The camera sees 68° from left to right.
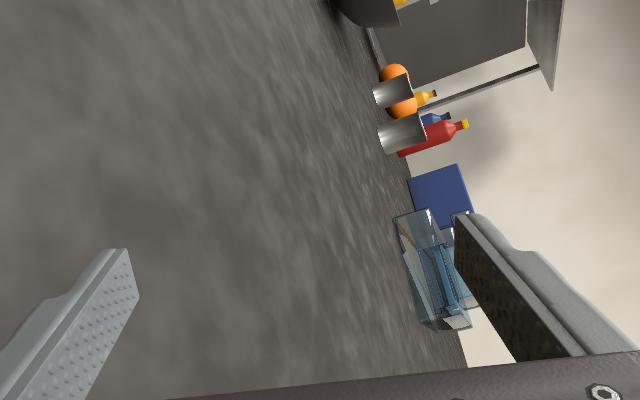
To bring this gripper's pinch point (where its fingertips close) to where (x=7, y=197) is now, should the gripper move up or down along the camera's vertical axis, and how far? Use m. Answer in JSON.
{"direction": "up", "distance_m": 0.021}

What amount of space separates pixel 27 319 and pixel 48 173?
0.315ft

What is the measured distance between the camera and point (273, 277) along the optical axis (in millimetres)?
378

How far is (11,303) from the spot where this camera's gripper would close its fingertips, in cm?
10.1

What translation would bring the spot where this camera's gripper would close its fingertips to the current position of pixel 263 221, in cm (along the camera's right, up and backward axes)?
(-3.9, 0.2, -23.2)

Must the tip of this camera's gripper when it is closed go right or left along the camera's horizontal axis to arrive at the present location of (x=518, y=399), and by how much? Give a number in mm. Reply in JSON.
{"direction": "right", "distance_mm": 37}

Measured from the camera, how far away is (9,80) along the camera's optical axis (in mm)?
194

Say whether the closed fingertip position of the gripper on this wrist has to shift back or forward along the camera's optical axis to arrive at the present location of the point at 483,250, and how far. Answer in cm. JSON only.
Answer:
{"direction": "back", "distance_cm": 2.6}

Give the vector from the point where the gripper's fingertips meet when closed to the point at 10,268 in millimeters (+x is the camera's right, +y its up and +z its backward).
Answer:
(-102, -5, -6)

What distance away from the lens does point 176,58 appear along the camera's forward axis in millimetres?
339

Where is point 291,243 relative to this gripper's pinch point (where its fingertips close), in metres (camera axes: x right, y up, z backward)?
(-0.018, -0.021, -0.277)

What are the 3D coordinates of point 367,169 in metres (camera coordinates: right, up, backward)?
(0.101, 0.065, -1.004)

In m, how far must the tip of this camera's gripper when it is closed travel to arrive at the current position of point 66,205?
0.109

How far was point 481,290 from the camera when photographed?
0.141m

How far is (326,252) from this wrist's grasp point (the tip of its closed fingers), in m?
0.376

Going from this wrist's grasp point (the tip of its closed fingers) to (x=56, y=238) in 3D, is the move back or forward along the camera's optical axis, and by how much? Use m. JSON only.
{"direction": "forward", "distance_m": 0.029}

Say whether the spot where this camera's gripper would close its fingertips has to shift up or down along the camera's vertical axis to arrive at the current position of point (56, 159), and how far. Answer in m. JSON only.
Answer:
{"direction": "up", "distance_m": 0.037}

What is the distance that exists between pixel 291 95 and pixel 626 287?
255.0 cm

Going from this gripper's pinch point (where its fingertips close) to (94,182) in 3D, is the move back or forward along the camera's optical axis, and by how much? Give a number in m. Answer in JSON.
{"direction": "forward", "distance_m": 0.059}

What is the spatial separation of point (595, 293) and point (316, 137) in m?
2.432
